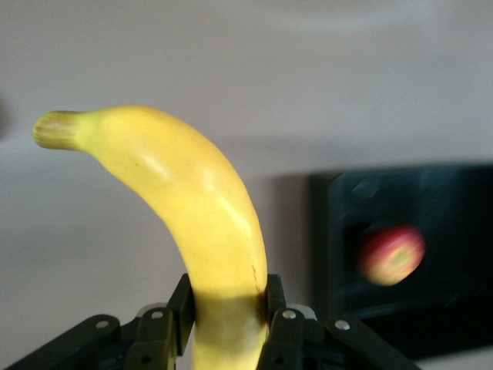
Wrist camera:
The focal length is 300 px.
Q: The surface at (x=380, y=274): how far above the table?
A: roughly 5.7 cm
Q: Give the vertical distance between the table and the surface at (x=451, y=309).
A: roughly 2.2 cm
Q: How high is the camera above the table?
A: roughly 38.3 cm
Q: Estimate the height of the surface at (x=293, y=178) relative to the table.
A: roughly 0.0 cm
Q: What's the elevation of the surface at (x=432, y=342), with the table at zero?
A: roughly 6.9 cm
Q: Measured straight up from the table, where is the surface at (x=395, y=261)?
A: roughly 6.3 cm
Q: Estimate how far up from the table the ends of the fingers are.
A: roughly 22.8 cm
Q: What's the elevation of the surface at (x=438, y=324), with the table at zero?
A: roughly 4.4 cm
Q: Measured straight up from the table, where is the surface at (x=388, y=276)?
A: roughly 6.0 cm
